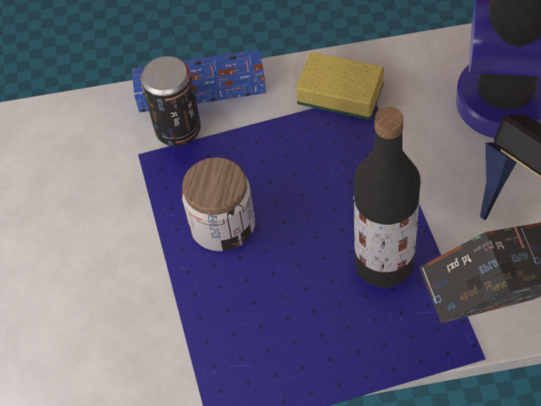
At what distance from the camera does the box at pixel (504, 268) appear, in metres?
1.04
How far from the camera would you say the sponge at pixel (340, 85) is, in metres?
1.49
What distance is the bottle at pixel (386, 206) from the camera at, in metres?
1.20
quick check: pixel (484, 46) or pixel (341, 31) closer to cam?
pixel (484, 46)
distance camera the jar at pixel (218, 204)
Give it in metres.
1.32
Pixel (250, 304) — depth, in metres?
1.35
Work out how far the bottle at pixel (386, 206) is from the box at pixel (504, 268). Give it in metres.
0.19
